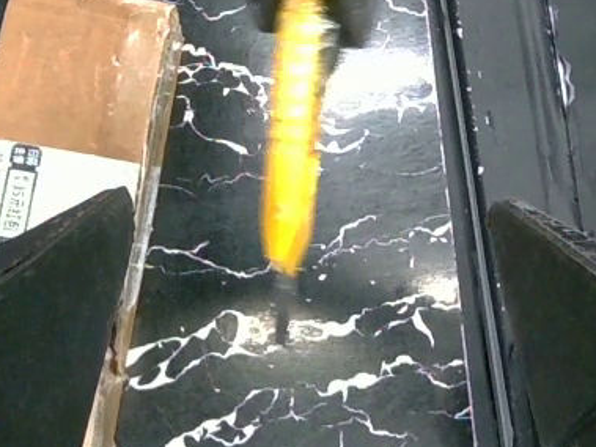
Q1. Image-space vertical direction needed to move the white label at [35, 183] onto the box at [85, 70]: up or down?
A) down
B) up
A1. B

Q2. Determine whether the white label at [35, 183] lies to the right or left of the gripper in image coordinates.
A) right
B) left
A2. B

Q3. Which sideways direction should the gripper take to line up with the box at [85, 70]?
A) right
B) left
A3. B

Q4. Moving the gripper 19 cm ahead, are its fingertips carried past the box at [85, 70]?
A) No
B) Yes
A4. B

Q5. Is it true that advancing the gripper 5 cm would make its fingertips overshoot the white label at [35, 183]?
A) Yes
B) No
A5. B

